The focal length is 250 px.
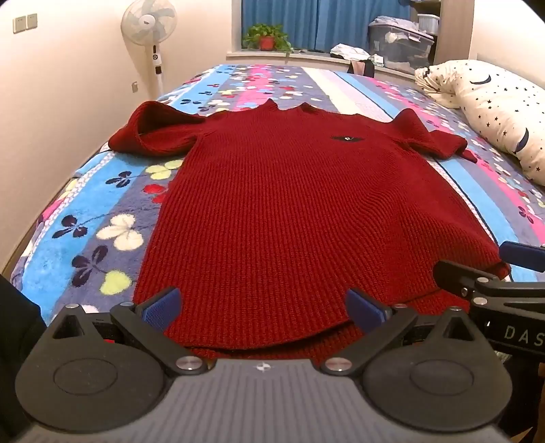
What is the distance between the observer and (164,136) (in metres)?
0.478

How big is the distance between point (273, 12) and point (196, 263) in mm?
2851

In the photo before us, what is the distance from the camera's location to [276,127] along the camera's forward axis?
525mm

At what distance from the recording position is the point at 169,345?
6.5 cm

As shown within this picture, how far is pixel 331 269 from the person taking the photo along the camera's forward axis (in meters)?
0.247

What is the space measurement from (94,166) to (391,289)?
551mm

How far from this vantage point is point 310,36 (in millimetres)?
2098

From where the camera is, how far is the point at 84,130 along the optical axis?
4.017 ft

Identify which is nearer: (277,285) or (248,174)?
(277,285)

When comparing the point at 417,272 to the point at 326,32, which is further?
the point at 326,32

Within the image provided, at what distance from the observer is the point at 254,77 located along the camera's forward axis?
1.060 m

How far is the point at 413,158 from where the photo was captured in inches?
18.13

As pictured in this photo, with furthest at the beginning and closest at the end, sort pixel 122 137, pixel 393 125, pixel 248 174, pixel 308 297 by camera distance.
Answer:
1. pixel 393 125
2. pixel 122 137
3. pixel 248 174
4. pixel 308 297

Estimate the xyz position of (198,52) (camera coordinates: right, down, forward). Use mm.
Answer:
(-586, -1500, 1739)

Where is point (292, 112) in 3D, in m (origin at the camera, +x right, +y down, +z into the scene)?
(0.069, -0.304, 0.618)

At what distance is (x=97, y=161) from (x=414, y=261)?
1.934 feet

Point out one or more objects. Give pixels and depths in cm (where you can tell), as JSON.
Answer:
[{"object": "dark red knitted sweater", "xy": [290, 211], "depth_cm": 31.4}, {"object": "star-print pillow", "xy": [493, 112]}, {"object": "potted plant", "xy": [267, 37], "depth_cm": 181.9}, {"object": "striped flower-print blanket", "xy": [102, 218], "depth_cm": 31.1}, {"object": "standing fan", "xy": [151, 30], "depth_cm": 133.8}, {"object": "small black badge", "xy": [347, 138], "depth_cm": 50.8}]

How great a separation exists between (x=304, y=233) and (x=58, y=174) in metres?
1.477
